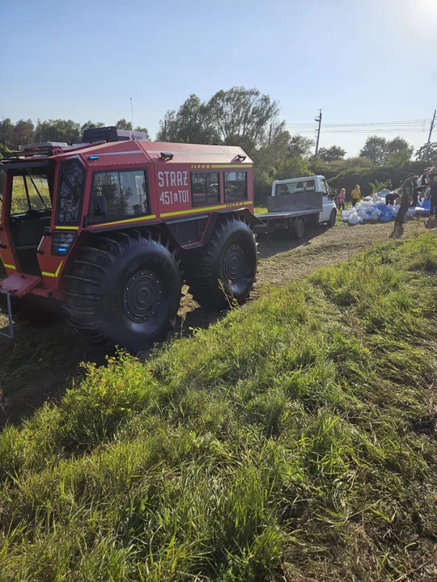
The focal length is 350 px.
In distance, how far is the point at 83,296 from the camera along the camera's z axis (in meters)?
3.73

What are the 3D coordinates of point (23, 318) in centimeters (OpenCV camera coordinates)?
(-274, 38, 486)

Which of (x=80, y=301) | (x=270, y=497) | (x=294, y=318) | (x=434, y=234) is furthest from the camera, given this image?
(x=434, y=234)

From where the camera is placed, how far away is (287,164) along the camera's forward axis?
2989 cm

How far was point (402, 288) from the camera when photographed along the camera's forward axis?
5039mm

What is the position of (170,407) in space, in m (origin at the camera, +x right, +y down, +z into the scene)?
(-0.40, 0.98, 2.92)

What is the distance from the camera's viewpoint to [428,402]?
269 centimetres

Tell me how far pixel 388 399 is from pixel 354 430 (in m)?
0.53

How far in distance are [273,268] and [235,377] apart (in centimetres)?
527

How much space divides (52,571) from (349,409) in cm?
216

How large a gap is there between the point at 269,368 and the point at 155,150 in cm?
325

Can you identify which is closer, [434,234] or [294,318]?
[294,318]

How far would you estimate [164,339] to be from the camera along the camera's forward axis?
4699 mm

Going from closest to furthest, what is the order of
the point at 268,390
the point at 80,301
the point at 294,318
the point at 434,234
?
the point at 268,390
the point at 80,301
the point at 294,318
the point at 434,234

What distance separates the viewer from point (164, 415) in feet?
9.26

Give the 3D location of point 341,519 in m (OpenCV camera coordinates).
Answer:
(0.66, 1.23, 1.87)

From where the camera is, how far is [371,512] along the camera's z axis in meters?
1.93

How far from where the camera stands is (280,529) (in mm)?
1814

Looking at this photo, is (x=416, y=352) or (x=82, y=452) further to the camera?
(x=416, y=352)

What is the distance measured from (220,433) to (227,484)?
19.8 inches

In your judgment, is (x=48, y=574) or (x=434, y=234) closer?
(x=48, y=574)

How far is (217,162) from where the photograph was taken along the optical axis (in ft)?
18.6

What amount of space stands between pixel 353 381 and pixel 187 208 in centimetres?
334
